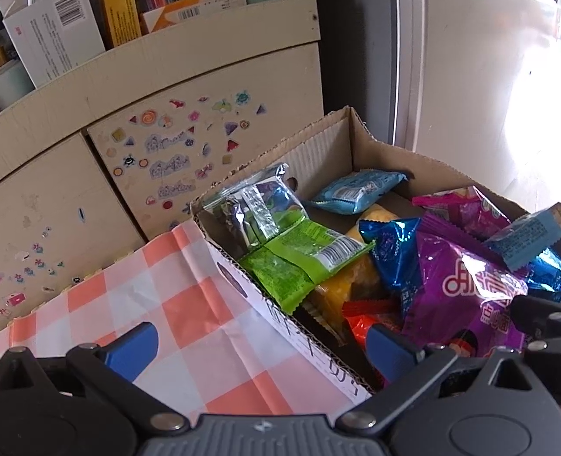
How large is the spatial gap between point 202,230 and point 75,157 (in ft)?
0.507

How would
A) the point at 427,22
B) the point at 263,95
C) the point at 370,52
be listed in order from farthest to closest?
the point at 370,52 > the point at 263,95 > the point at 427,22

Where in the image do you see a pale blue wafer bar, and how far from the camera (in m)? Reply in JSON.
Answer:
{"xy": [528, 236], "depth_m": 0.144}

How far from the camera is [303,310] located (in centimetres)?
21.8

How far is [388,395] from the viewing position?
2.61 inches

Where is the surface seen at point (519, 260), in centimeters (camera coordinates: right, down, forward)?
(13.0, 1.5, 14.0)

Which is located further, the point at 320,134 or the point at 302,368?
the point at 320,134

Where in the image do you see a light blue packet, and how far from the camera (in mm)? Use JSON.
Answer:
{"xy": [358, 190], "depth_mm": 276}

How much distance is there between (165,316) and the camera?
0.276 metres

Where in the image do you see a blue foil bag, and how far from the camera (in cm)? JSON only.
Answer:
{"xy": [393, 244], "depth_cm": 20.8}

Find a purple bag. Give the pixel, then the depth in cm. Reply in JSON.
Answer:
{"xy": [467, 292], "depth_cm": 13.1}

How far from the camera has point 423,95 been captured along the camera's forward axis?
0.319 metres

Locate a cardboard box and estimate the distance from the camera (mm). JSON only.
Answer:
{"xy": [310, 140], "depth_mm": 292}

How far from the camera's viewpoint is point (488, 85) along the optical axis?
1.196 feet

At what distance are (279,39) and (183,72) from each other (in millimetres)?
108

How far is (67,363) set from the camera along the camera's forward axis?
75 mm

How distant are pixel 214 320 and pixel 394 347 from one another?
192mm

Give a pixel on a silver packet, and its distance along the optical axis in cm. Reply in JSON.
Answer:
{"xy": [254, 210], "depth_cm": 24.1}

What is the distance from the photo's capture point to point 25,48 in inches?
6.95

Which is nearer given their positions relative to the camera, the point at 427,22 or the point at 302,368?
the point at 302,368

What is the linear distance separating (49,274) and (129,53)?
26.0cm

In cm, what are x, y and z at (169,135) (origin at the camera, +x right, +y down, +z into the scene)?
(-11.0, -9.5, 30.4)

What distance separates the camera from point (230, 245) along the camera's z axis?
0.831ft
